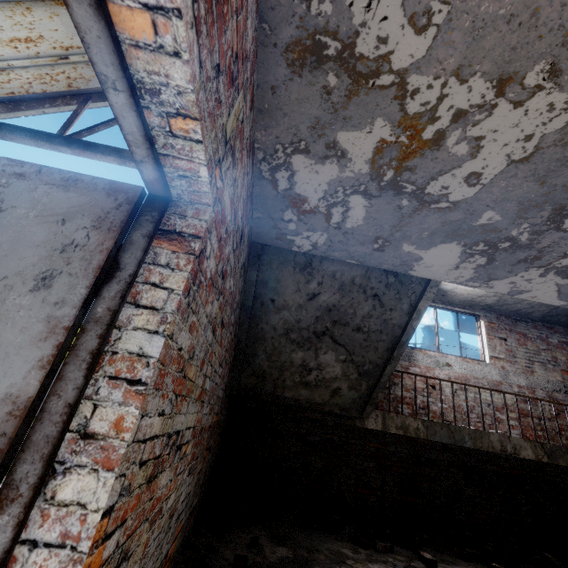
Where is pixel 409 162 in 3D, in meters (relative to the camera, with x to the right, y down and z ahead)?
(0.94, -0.91, 2.13)

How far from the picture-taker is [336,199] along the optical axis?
259 cm

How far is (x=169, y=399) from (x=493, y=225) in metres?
2.91

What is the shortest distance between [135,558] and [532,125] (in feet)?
10.5

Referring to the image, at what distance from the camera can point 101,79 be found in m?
0.89

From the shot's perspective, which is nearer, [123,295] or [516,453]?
[123,295]

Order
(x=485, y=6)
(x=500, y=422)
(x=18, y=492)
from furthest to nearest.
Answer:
(x=500, y=422), (x=485, y=6), (x=18, y=492)

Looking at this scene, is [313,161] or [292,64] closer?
[292,64]

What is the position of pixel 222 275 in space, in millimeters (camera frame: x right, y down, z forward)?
(-436, -60, 2010)

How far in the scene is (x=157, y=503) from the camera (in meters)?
1.52

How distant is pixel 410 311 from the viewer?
3857mm

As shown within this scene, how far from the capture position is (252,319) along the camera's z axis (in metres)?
4.10

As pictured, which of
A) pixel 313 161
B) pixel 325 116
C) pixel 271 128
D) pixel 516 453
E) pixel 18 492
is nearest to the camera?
pixel 18 492

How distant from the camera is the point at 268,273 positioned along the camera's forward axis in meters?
3.74

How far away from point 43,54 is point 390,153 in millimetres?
2248

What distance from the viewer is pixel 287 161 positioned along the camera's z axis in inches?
91.1

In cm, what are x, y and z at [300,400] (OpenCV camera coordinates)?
(28, 198, 482)

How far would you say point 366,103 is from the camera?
181 cm

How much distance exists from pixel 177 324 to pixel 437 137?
6.65ft

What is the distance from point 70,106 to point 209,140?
149 centimetres

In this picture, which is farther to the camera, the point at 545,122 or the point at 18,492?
the point at 545,122

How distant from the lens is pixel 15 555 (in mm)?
809

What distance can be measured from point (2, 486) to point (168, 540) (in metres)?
1.73
